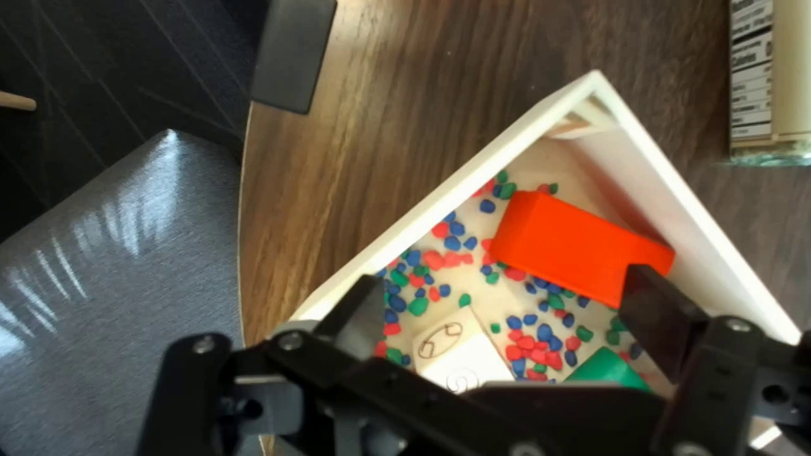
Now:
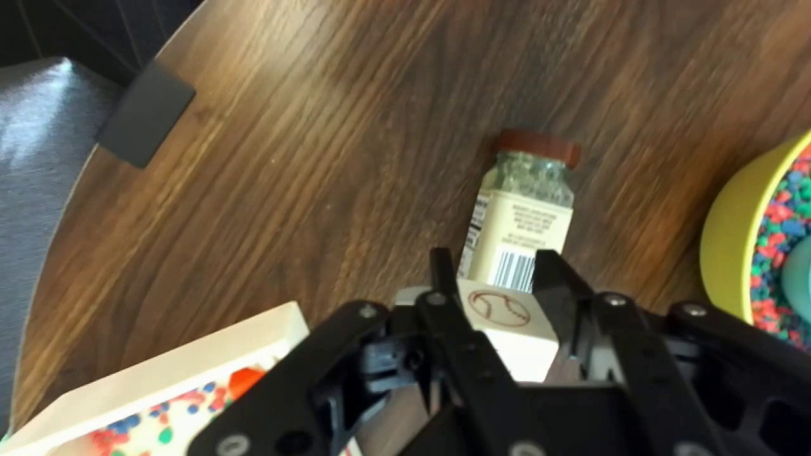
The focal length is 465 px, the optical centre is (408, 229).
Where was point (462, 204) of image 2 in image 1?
[708, 24]
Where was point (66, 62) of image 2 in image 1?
[170, 132]
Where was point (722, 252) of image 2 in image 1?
out of view
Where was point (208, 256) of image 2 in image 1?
[408, 195]
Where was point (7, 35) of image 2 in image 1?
[117, 136]
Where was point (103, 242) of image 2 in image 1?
[291, 214]
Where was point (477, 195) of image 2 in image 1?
[729, 2]
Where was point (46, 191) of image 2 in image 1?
[191, 254]
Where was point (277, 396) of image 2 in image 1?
on the gripper
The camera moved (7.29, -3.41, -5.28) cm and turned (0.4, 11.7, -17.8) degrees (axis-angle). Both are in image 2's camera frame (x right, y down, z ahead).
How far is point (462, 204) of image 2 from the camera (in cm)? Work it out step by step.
In image 1: (708, 24)
Lens distortion: small
Without the rotation = (708, 24) rotated by (-0.4, -11.7, 17.8) degrees = (629, 126)
Disparity in x = 629 - 462 = 167 px
Pixels from centre = 629 - 408 = 221 px
Depth = (focal length * move right - pixels from centre * move ahead) / disparity = (465 * 7.29 - 221 * (-5.28)) / 167 = (3389.85 - (-1166.88)) / 167 = 4556.73 / 167 = 27.3 cm
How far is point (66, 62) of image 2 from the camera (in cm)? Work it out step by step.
In image 1: (170, 132)
Lens distortion: small
Without the rotation = (170, 132) rotated by (-0.4, -11.7, 17.8) degrees = (86, 30)
Disparity in y = 30 - 62 = -32 px
Pixels from centre = 30 - 229 = -199 px
Depth = (focal length * move down - pixels from centre * move ahead) / disparity = (465 * (-3.41) - (-199) * (-5.28)) / (-32) = (-1585.65 - 1050.72) / (-32) = -2636.37 / (-32) = 82.4 cm
